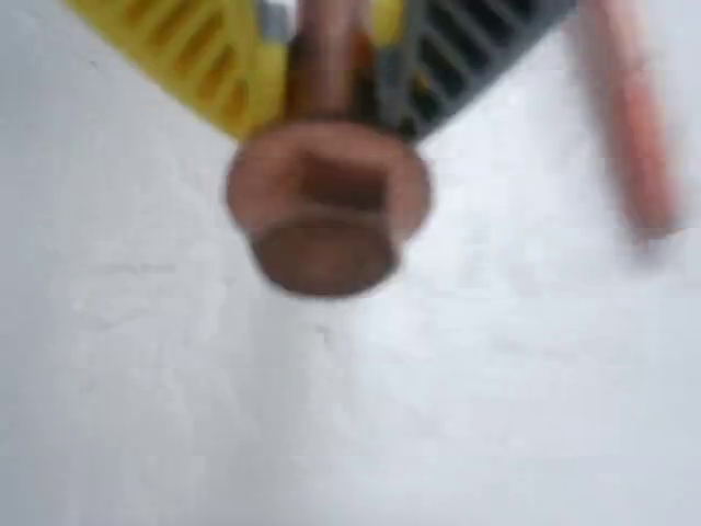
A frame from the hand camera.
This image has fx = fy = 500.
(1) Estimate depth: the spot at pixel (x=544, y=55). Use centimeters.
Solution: 17.2 cm
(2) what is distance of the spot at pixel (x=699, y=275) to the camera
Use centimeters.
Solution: 18.9 cm
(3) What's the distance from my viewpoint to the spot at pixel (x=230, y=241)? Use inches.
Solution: 7.9 in
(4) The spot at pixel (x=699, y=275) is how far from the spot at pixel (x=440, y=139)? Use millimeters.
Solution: 111 mm
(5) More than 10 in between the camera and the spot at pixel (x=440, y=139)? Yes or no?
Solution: no
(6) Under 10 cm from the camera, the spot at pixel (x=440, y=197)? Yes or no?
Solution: no
